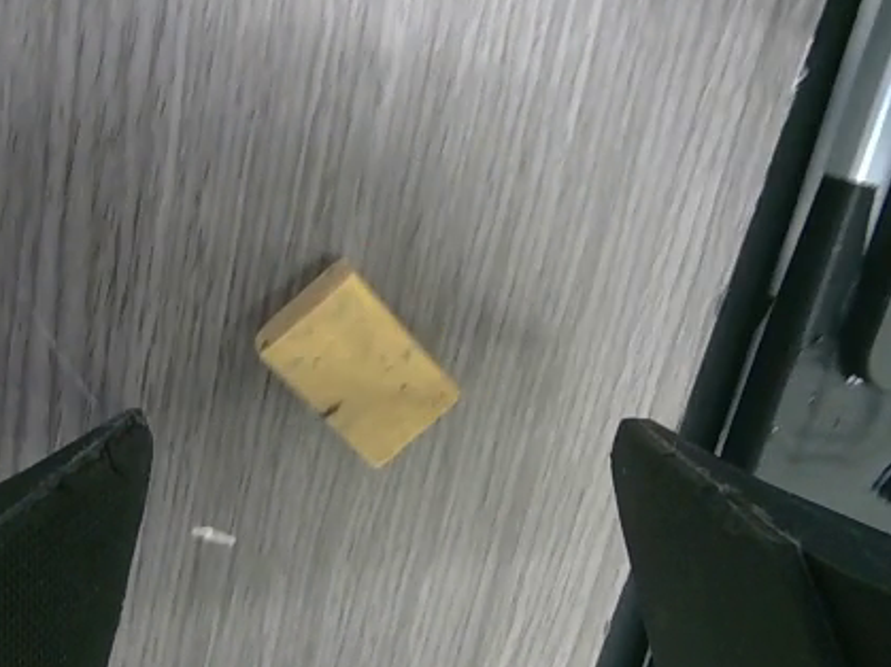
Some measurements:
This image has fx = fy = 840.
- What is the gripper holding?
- The gripper isn't holding anything; its jaws are open.
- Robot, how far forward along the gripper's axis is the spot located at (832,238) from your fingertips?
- 4.9 centimeters
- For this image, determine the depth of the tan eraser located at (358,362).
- 14.8 centimeters
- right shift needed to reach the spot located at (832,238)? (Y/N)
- Y
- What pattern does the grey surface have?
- Streaky wood grain
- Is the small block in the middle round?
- No, the small block is rectangular.
